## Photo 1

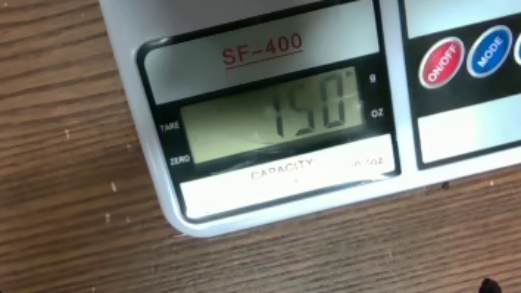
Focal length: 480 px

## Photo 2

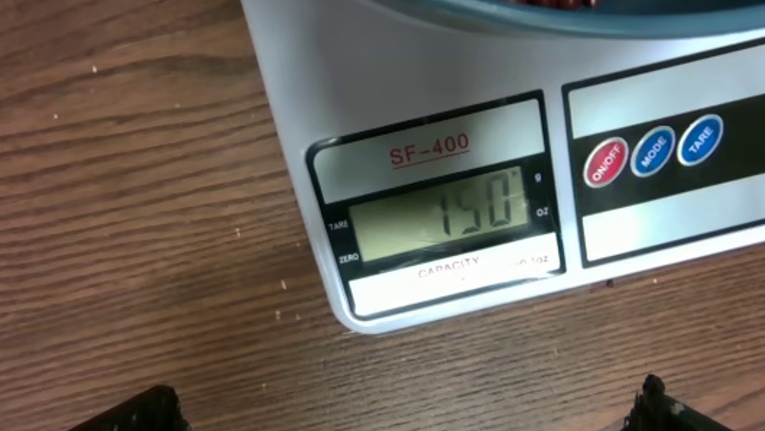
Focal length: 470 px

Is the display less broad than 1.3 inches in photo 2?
yep

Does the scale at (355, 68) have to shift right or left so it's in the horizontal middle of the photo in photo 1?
left

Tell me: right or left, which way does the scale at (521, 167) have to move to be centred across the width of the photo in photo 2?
left

